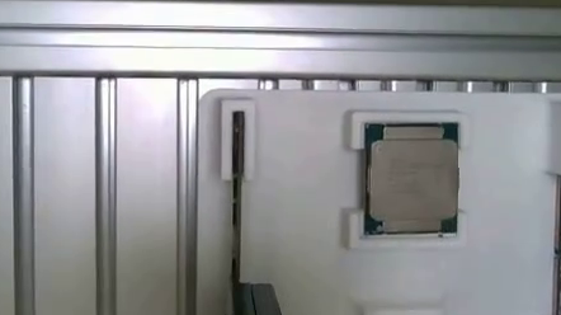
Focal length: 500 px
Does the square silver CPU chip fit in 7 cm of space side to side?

Yes.

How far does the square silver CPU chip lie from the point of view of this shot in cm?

That's 22.7 cm.

